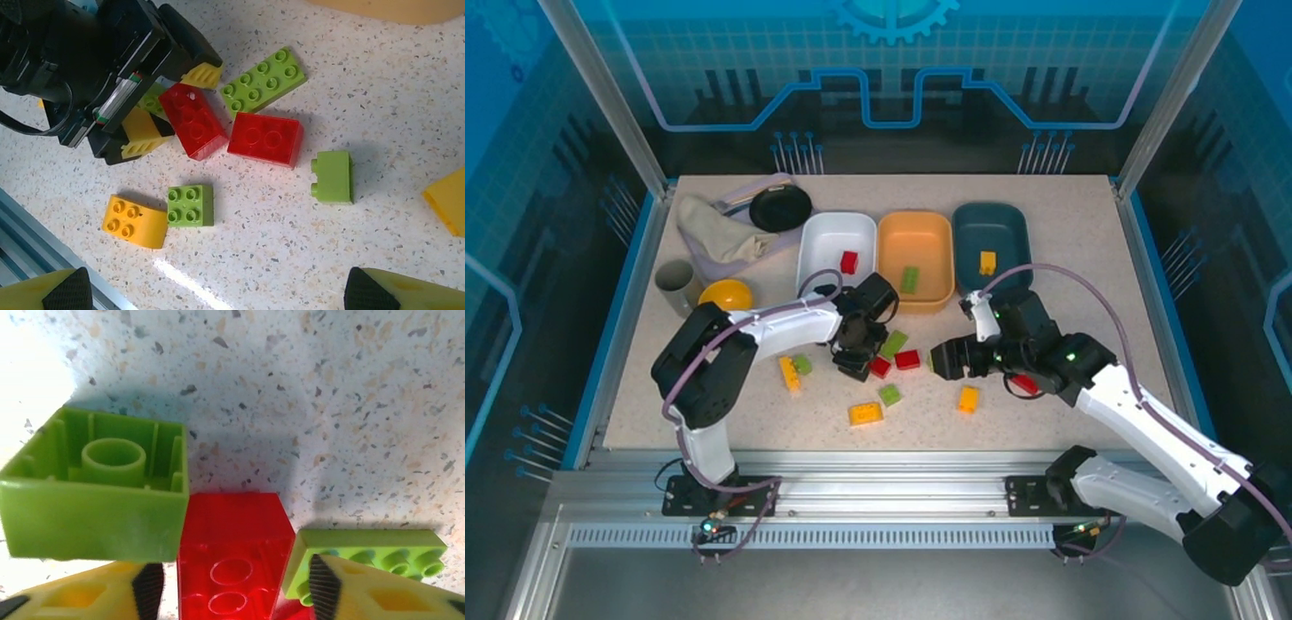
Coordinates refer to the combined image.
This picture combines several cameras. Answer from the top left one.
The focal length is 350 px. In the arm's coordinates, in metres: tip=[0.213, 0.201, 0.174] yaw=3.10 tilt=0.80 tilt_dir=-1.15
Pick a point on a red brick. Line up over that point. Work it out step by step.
Red brick: at (264, 138)
Spot straight below the gripper: (318, 258)
Gap right in the picture ≈ -0.027 m
Gap up in the picture ≈ 0.083 m
Picture right, in the arm's axes = (cos(yaw), sin(yaw)) = (cos(3.10), sin(3.10)) = (-0.999, 0.042)
Picture up, in the arm's axes = (-sin(yaw), cos(yaw)) = (-0.042, -0.999)
Move = gap right × picture right + gap up × picture up = -0.027 × (-0.999, 0.042) + 0.083 × (-0.042, -0.999) = (0.023, -0.084) m
Goal = tip + move = (0.213, 0.201) + (0.023, -0.084) = (0.236, 0.117) m
Distance to move = √(0.023² + (-0.084)²) = 0.087 m
Lined up before the move (within 0.02 m)? 0.087 ≥ 0.02, so no
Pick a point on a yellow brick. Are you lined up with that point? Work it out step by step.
Yellow brick: at (135, 221)
Spot straight below the gripper: (318, 258)
Gap right in the picture ≈ -0.141 m
Gap up in the picture ≈ 0.028 m
Picture right, in the arm's axes = (cos(yaw), sin(yaw)) = (cos(3.10), sin(3.10)) = (-0.999, 0.042)
Picture up, in the arm's axes = (-sin(yaw), cos(yaw)) = (-0.042, -0.999)
Move = gap right × picture right + gap up × picture up = -0.141 × (-0.999, 0.042) + 0.028 × (-0.042, -0.999) = (0.140, -0.034) m
Goal = tip + move = (0.213, 0.201) + (0.140, -0.034) = (0.353, 0.167) m
Distance to move = √(0.140² + (-0.034)²) = 0.144 m
Lined up (within 0.02 m)? 0.144 ≥ 0.02, so no
